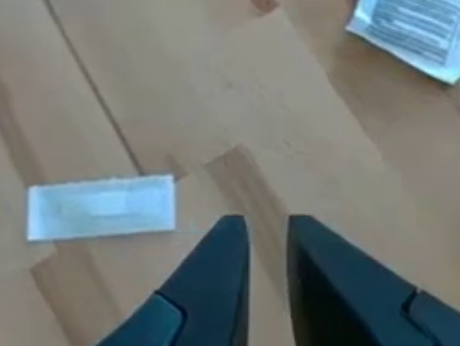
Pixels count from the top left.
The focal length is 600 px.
[request] Distance of the white printed packet seen at <422, 4> from the lens? Give it in metres.
[reply] 0.251 m
[request] Distance of the narrow plain white strip seen at <107, 207> from the lens? Give it in metres.
[reply] 0.243 m
[request] Estimate the narrow plain white strip seen at <107, 207>'s real width, not how big it looks in the image. Give it in metres.
[reply] 0.022 m
